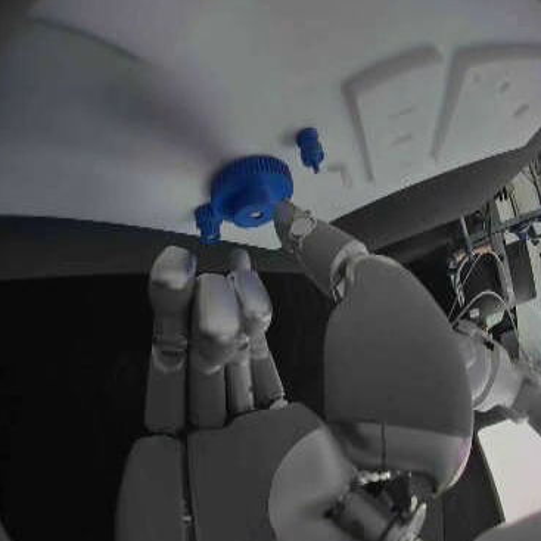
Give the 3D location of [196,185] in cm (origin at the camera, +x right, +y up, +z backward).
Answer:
(-5.0, 4.7, -12.7)

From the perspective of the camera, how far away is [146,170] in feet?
0.323

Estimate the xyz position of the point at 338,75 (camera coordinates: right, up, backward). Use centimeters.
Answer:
(3.0, 7.5, -7.5)

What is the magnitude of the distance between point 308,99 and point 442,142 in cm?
12.8

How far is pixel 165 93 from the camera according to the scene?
66 millimetres

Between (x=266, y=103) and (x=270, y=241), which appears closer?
(x=266, y=103)

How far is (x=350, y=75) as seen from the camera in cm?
7.5

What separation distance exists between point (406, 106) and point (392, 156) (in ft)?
0.175

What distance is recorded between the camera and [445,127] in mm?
99

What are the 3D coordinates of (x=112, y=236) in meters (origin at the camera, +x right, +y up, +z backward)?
(-0.143, 0.027, -0.149)

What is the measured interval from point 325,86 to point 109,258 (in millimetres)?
234

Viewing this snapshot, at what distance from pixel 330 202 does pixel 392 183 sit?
73 mm

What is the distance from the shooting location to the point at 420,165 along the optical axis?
0.503ft

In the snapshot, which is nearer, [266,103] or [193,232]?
[266,103]

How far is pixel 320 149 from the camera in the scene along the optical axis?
0.346 feet

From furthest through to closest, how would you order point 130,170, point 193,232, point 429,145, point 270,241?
point 270,241
point 193,232
point 429,145
point 130,170

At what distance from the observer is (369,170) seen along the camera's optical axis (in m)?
0.159

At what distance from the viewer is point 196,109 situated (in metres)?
0.079

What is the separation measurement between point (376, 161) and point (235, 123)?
0.113 m

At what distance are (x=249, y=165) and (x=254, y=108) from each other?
32 mm

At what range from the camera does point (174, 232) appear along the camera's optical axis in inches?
7.30

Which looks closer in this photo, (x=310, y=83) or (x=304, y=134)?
(x=310, y=83)

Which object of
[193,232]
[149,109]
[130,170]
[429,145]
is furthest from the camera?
[193,232]
